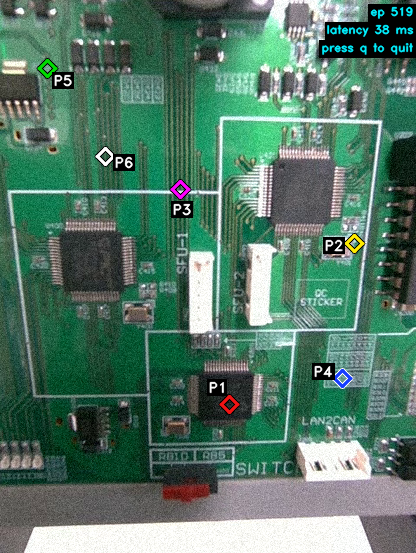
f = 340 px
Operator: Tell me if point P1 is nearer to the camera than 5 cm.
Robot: No
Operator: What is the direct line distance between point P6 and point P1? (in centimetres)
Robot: About 4.7 cm.
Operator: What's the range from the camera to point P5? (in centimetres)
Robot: About 4.8 cm.
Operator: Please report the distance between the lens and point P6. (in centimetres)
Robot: 5.1 cm.
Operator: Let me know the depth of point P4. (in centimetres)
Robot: I'd estimate 6.2 cm.
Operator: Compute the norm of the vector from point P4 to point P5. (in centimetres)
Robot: It comes to 6.9 cm.
